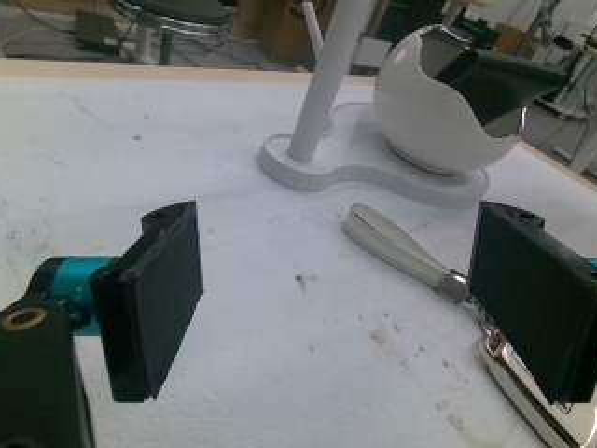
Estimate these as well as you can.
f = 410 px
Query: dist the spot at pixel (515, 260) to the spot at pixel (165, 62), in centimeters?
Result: 127.1 cm
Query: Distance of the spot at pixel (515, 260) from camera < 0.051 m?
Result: no
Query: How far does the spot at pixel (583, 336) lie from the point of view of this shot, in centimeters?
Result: 7.0 cm
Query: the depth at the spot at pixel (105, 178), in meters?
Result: 0.238 m
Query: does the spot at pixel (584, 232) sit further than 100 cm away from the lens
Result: no
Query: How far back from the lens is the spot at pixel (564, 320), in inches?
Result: 2.9 in
